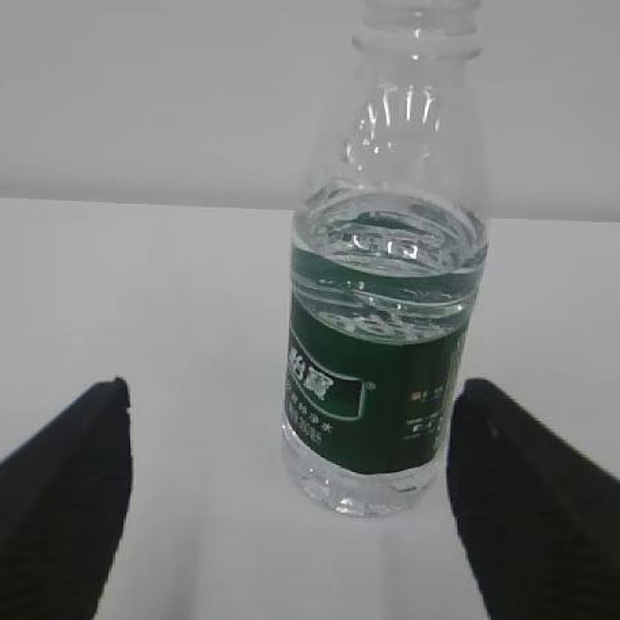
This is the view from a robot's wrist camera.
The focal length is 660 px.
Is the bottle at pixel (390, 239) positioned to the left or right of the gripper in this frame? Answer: Right.
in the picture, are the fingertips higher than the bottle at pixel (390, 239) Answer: No.
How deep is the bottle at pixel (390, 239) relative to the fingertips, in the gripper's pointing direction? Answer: 7.2 cm.
